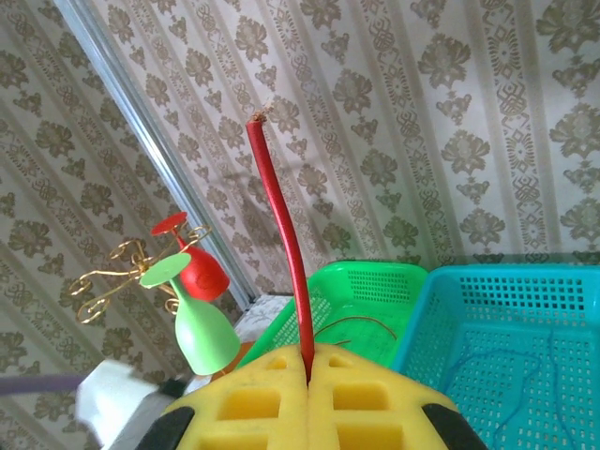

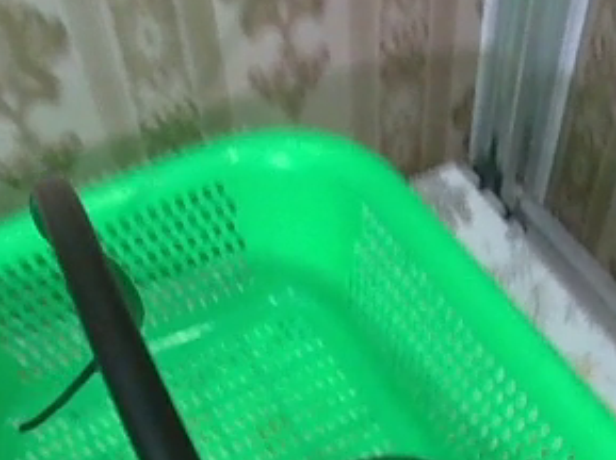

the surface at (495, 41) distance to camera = 500 mm
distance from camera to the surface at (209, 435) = 412 mm
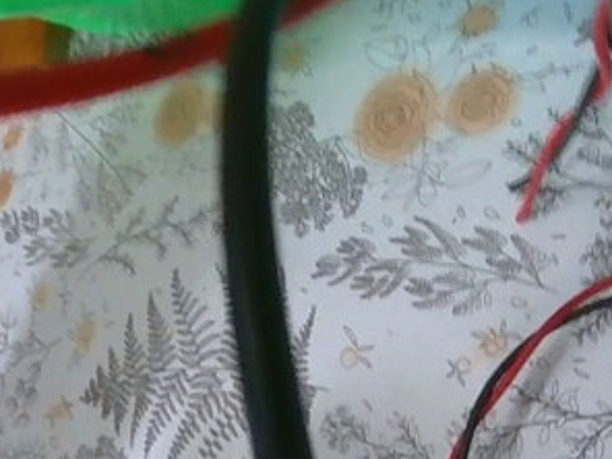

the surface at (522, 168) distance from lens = 300 mm
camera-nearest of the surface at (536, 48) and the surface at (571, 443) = The surface at (571, 443)
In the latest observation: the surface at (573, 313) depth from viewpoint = 265 mm
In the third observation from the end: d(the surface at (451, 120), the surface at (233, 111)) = 401 mm
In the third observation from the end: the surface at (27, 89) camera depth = 670 mm
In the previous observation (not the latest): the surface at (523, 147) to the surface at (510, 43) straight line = 77 mm
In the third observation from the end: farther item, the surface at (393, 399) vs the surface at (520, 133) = The surface at (520, 133)
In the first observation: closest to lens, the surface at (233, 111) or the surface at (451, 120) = The surface at (451, 120)
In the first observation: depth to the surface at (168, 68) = 729 mm
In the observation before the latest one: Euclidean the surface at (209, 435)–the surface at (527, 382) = 166 mm
